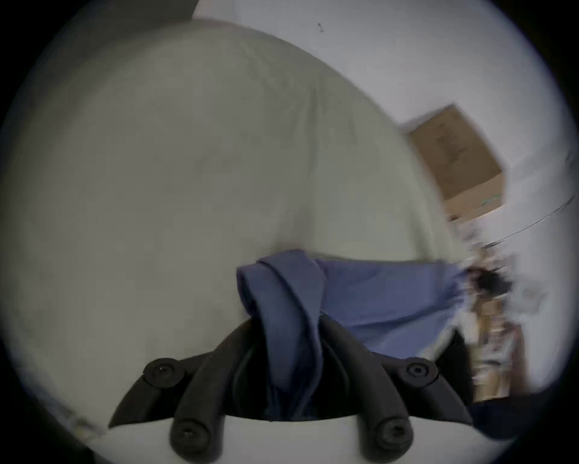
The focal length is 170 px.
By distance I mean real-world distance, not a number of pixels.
**Please determine how far apart the point at (x=380, y=95) and the point at (x=393, y=165) are.**
about 795 millimeters

**Please determine how far apart the point at (x=383, y=217) and the point at (x=350, y=166) are.**
about 88 millimeters

**Please determine how far apart the point at (x=301, y=127) and the point at (x=322, y=115) are.**
about 87 millimeters

